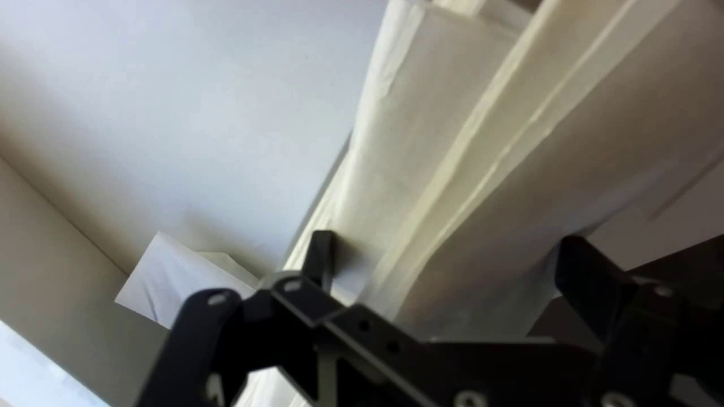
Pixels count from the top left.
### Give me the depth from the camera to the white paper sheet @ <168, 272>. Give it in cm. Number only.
36.3

